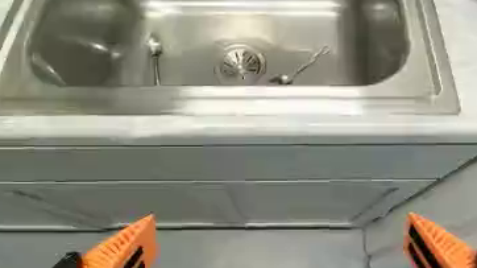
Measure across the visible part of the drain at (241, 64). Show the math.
Actual span ≈ 10.1 cm
Edge pixels: (219, 64), (265, 64)
Span in pixels = 265 − 219 = 46 px
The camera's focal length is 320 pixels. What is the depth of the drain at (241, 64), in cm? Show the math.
Depth = focal length × actual span / span in pixels = 320 × 10.1 / 46 = 70.3 cm
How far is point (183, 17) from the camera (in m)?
0.718
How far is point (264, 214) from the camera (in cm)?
90.6
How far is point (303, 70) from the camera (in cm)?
67.8
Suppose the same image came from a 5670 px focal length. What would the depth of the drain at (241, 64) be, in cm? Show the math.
Depth = focal length × actual span / span in pixels = 5670 × 10.1 / 46 = 1244.9 cm
